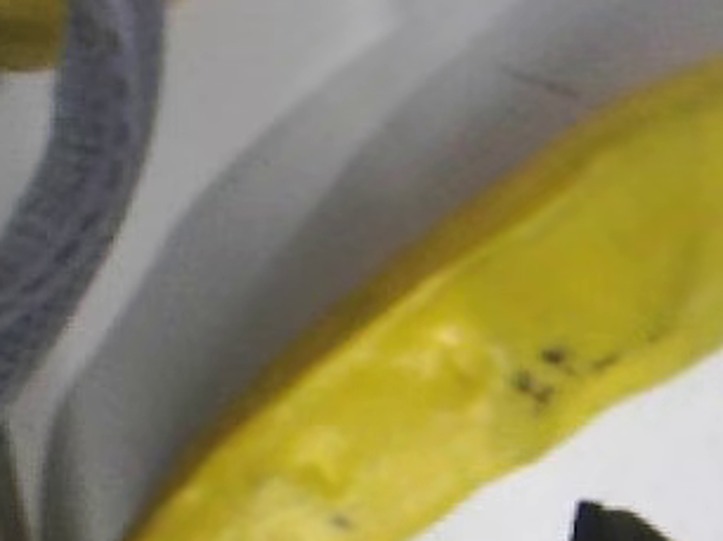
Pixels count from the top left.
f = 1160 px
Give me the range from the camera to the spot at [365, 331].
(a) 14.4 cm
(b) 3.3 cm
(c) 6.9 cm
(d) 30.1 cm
a
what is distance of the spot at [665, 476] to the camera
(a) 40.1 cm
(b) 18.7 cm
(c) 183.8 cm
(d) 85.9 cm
b
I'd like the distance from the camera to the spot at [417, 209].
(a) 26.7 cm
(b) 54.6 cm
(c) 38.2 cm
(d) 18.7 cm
d
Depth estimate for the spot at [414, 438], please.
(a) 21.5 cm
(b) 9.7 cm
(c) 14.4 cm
c
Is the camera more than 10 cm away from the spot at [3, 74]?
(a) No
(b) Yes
b
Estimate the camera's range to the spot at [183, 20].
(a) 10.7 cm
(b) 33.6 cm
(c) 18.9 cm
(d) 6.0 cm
c
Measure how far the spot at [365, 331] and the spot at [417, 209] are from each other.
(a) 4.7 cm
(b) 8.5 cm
a
